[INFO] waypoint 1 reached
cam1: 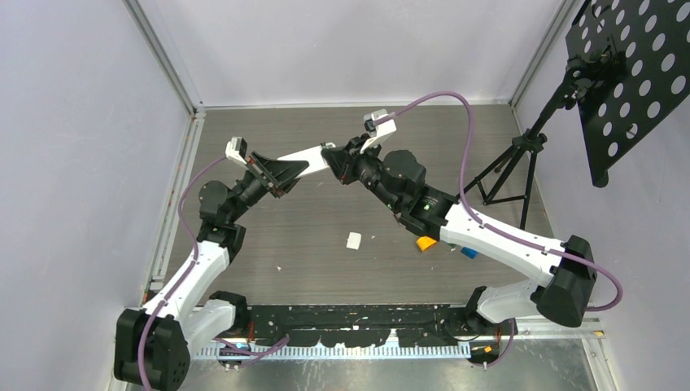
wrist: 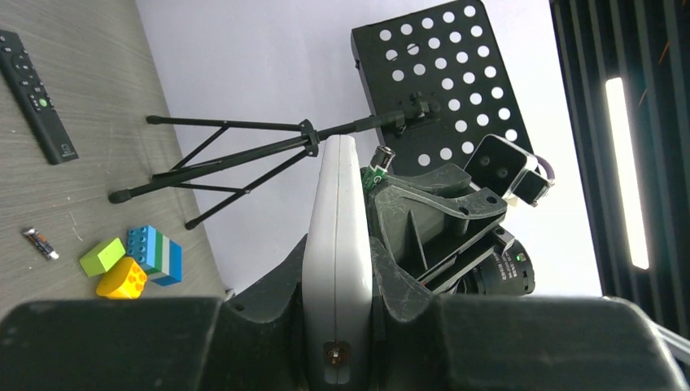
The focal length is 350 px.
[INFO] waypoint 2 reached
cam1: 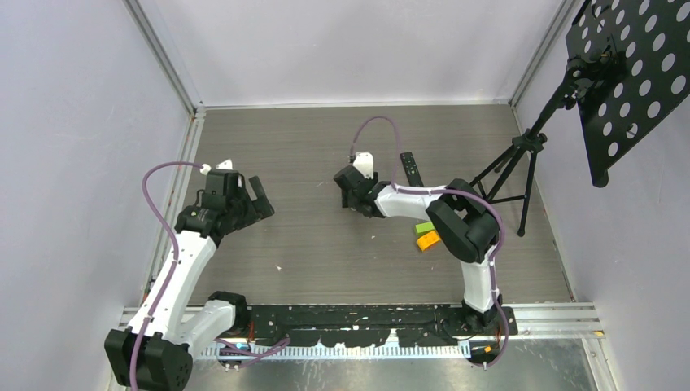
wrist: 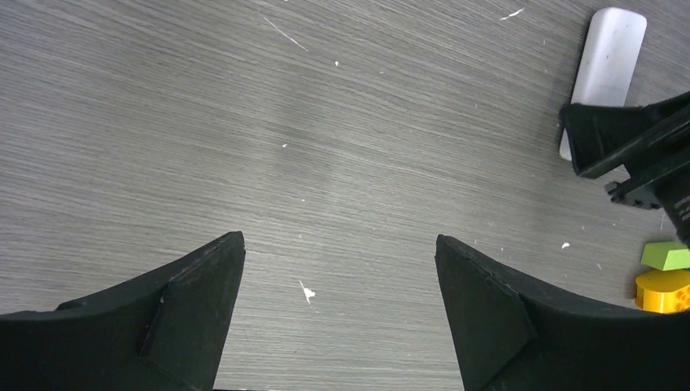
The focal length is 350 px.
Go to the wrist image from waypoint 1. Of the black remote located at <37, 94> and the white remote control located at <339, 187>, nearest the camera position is the white remote control.
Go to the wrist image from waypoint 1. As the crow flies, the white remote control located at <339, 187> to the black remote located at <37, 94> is 47.4 centimeters.
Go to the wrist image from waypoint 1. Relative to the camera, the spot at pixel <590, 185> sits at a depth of 245.0 centimeters.
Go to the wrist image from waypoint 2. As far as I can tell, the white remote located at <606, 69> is 31.1 centimeters from the camera.
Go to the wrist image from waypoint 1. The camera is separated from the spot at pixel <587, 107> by 235.5 centimeters.
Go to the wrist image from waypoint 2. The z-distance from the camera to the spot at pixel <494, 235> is 34.6 centimeters.
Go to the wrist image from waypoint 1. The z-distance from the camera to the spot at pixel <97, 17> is 59.7 centimeters.
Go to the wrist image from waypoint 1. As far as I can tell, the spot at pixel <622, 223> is 240.4 centimeters from the camera.
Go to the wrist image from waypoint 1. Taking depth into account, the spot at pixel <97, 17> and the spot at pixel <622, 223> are 299.8 centimeters apart.
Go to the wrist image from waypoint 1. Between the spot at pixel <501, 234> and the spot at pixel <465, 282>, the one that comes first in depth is the spot at pixel <501, 234>.
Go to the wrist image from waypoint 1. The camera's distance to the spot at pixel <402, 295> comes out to 8.1 centimeters.
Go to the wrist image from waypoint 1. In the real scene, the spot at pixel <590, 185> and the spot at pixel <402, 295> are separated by 292.4 centimeters, point to point.
